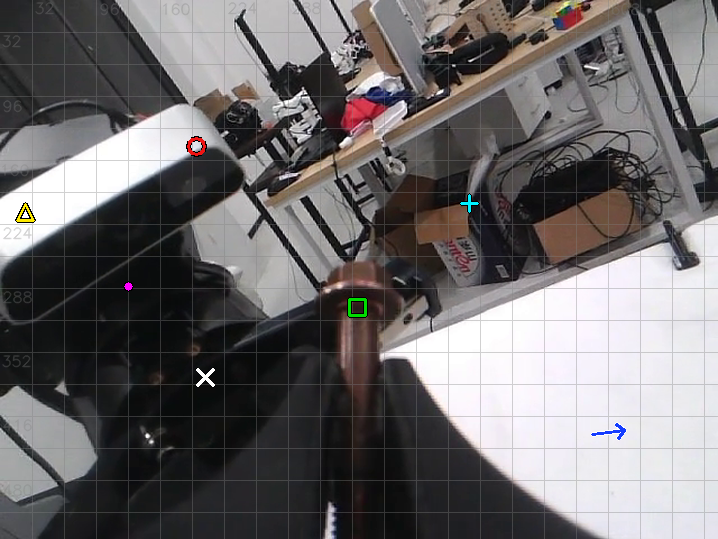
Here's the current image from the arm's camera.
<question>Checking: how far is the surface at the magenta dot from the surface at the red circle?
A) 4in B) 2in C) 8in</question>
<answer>B) 2in</answer>
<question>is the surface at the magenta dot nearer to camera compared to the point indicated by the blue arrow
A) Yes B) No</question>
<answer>A) Yes</answer>
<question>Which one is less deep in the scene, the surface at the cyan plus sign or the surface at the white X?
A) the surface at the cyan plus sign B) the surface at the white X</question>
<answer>B) the surface at the white X</answer>
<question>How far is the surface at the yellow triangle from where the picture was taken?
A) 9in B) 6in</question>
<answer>B) 6in</answer>
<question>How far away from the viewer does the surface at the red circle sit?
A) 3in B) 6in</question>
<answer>B) 6in</answer>
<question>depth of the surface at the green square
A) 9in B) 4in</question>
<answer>B) 4in</answer>
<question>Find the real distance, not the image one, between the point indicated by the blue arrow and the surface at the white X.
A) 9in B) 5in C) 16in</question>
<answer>C) 16in</answer>
